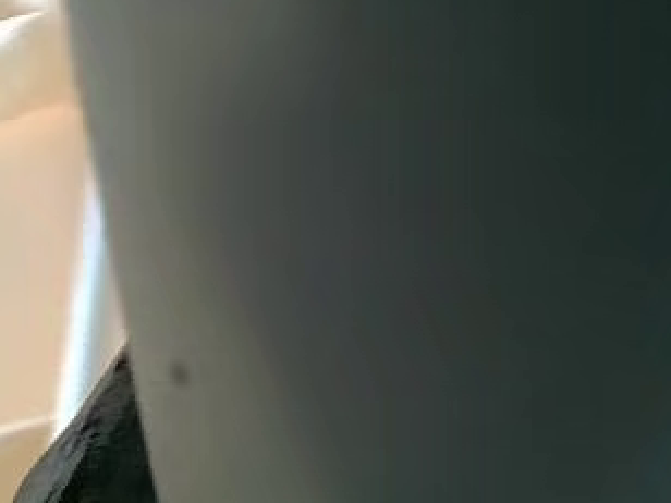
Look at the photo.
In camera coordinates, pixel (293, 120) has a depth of 2 in.
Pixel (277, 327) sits 2 in from the camera.
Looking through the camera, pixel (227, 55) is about 2 in away.
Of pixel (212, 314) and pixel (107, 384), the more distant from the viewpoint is pixel (107, 384).
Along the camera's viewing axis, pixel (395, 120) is 2 in out.
